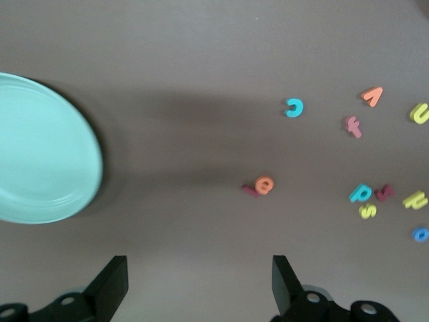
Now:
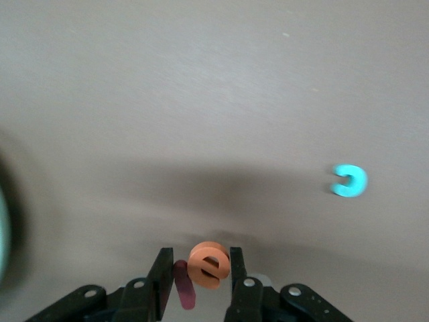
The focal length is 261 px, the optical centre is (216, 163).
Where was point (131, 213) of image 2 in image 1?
[168, 136]
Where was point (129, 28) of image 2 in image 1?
[156, 17]
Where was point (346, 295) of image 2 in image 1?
[292, 171]
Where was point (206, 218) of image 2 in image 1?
[213, 135]
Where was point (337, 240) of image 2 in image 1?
[287, 142]
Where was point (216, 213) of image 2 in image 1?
[219, 132]
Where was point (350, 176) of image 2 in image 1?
[294, 105]
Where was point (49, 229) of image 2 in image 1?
[119, 150]
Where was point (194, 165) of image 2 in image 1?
[204, 104]
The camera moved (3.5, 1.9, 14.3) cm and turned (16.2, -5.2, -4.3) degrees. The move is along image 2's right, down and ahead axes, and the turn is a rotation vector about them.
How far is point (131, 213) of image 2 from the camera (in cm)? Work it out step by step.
Match in image 1: (168, 136)
Lens distortion: small
Corrected for the turn = (168, 136) rotated by (-16.2, 5.2, 4.3) degrees = (191, 208)
Disparity in x = 191 - 131 = 60 px
Pixels from centre = 191 - 216 = -25 px
Depth = (focal length * move right - pixels from centre * move ahead) / disparity = (261 * 3.5 - (-25) * 14.3) / 60 = (913.5 - (-357.5)) / 60 = 1271 / 60 = 21.2 cm
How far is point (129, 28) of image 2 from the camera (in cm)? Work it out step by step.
Match in image 1: (156, 17)
Lens distortion: small
Corrected for the turn = (156, 17) rotated by (-16.2, 5.2, 4.3) degrees = (193, 101)
Disparity in y = 101 - 28 = 73 px
Pixels from centre = 101 - 163 = -62 px
Depth = (focal length * move down - pixels from centre * move ahead) / disparity = (261 * 1.9 - (-62) * 14.3) / 73 = (495.9 - (-886.6)) / 73 = 1382.5 / 73 = 18.9 cm
